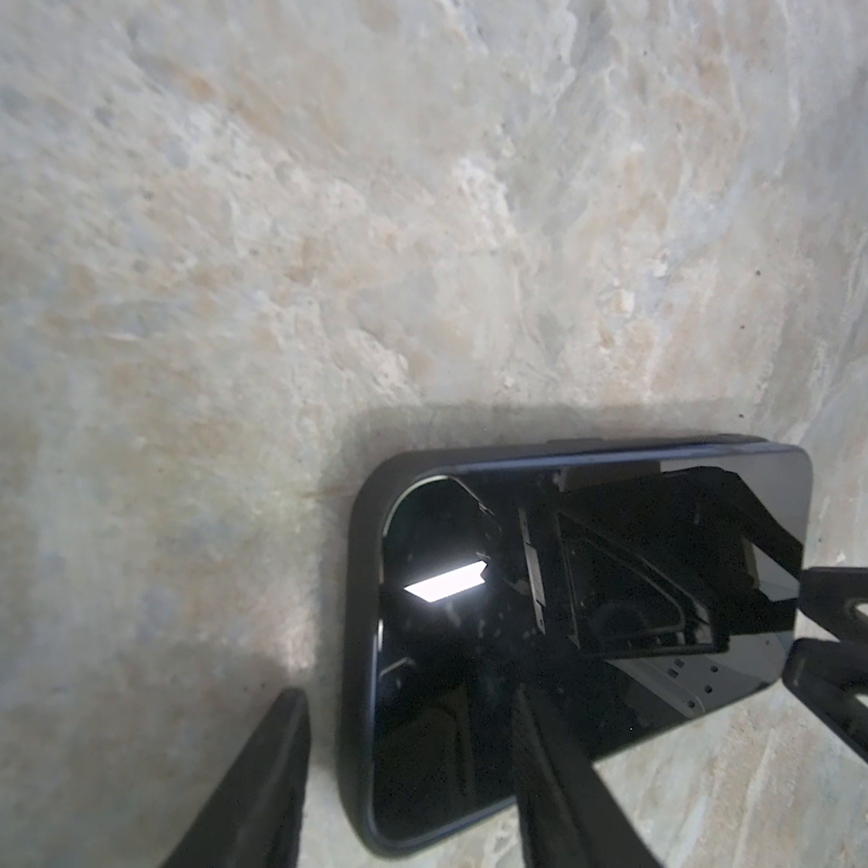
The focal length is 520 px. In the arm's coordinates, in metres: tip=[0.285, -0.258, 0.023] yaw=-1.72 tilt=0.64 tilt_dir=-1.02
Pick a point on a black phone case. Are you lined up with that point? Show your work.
Black phone case: pixel (360, 584)
Where the gripper would land, going straight down: (399, 709)
Gap right in the picture ≈ -0.006 m
Gap up in the picture ≈ 0.021 m
Picture right, in the arm's axes = (cos(yaw), sin(yaw)) = (cos(-1.72), sin(-1.72)) = (-0.149, -0.989)
Picture up, in the arm's axes = (-sin(yaw), cos(yaw)) = (0.989, -0.149)
Move = gap right × picture right + gap up × picture up = -0.006 × (-0.149, -0.989) + 0.021 × (0.989, -0.149) = (0.022, 0.003) m
Target = tip + move = (0.285, -0.258) + (0.022, 0.003) = (0.307, -0.255) m
Distance to move = √(0.022² + 0.003²) = 0.022 m
Lined up (within 0.02 m)? 0.022 ≥ 0.02, so no
